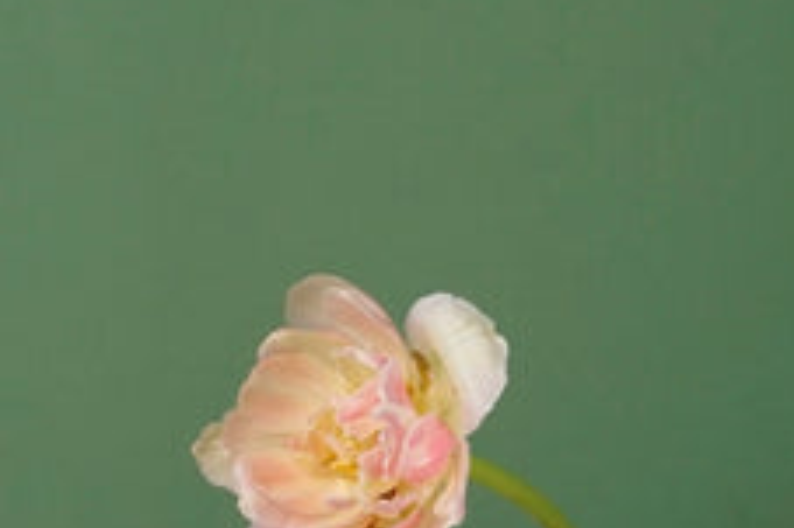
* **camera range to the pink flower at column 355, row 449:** 1.23 m.
